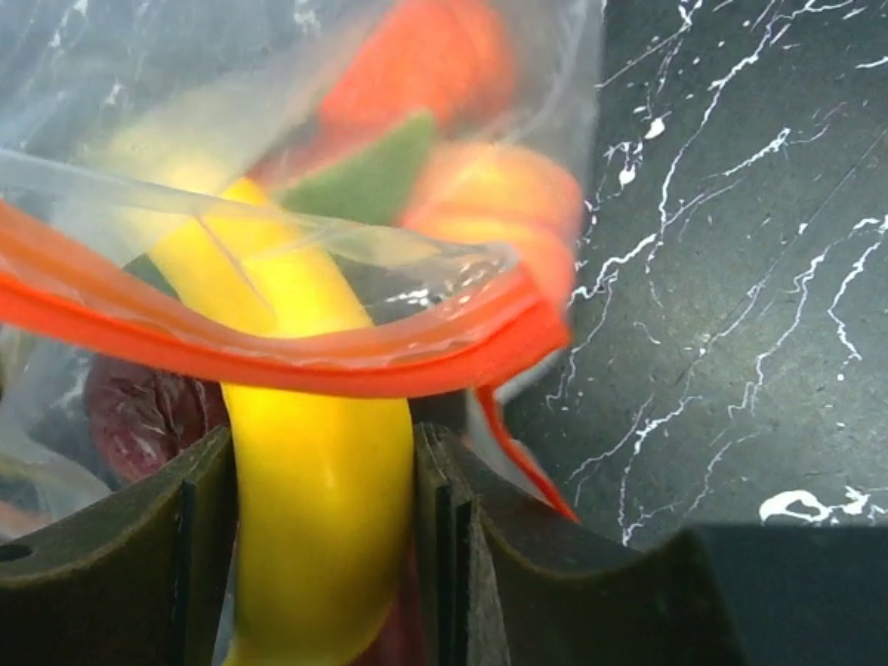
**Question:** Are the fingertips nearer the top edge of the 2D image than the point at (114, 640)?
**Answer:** Yes.

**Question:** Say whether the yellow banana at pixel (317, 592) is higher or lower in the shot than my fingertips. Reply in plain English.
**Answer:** The yellow banana at pixel (317, 592) is lower in the shot.

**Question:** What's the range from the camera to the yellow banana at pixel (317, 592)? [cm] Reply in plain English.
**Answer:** The range from the camera to the yellow banana at pixel (317, 592) is 12.3 centimeters.

